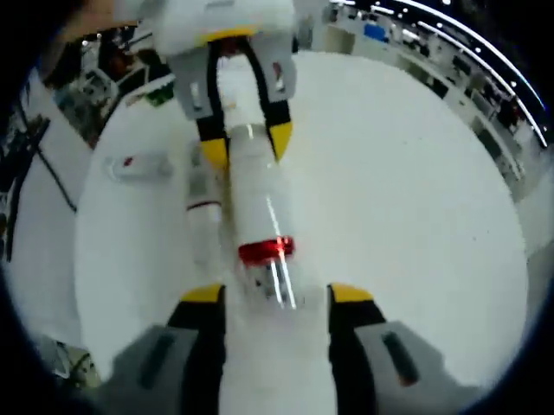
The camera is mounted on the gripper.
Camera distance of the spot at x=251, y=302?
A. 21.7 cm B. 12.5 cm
B.

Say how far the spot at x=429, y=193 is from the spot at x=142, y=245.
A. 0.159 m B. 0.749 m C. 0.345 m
C.

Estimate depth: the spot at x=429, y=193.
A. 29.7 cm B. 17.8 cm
B.

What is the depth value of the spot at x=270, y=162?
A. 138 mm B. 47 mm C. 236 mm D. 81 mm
A.

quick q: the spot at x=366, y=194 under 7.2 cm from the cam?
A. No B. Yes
A.

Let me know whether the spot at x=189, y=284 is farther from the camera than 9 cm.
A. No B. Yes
B.

